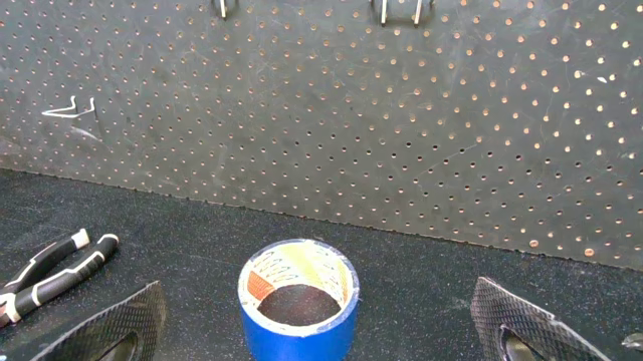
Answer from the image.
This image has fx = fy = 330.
Query: Do you know how far the fingertips are from the tape roll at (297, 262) in mm?
Result: 195
